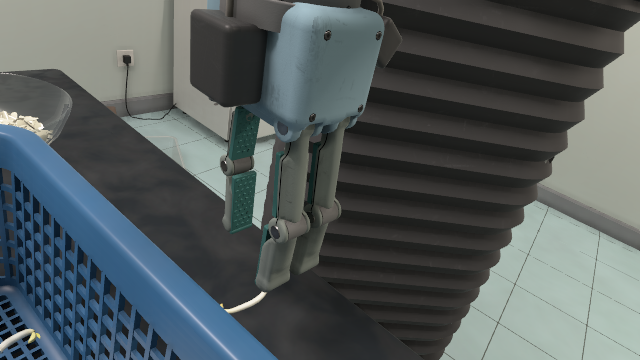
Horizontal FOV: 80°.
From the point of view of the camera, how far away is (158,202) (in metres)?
0.38

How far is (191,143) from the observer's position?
2.01 meters

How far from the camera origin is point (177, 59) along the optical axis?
2.12 meters

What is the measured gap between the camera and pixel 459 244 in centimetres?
57.5

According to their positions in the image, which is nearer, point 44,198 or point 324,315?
point 44,198

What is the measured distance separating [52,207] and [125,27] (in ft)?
6.71

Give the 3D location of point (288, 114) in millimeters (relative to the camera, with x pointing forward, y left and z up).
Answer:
(170, 14, 29)

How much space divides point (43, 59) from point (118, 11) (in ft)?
1.33

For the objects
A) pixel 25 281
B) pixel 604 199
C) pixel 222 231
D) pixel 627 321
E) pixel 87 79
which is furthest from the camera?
pixel 604 199

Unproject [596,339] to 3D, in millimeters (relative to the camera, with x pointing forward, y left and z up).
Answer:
(1394, -1011, -583)

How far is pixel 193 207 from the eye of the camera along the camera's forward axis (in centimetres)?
38.5

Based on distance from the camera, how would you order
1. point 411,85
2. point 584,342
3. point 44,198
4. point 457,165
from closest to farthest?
1. point 44,198
2. point 411,85
3. point 457,165
4. point 584,342

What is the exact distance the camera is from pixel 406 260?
23.05 inches

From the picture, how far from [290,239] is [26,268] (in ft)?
0.59

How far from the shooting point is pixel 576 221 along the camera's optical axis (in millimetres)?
2142

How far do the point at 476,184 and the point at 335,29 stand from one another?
432 millimetres

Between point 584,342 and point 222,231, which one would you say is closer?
point 222,231

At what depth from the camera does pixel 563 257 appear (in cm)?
180.7

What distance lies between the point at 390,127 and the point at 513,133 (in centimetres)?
16.3

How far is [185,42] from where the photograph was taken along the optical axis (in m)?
2.03

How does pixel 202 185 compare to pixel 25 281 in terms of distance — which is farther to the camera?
pixel 202 185

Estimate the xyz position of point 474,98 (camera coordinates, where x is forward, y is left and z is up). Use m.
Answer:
(0.453, -0.184, 0.097)

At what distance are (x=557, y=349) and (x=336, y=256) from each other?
1189mm
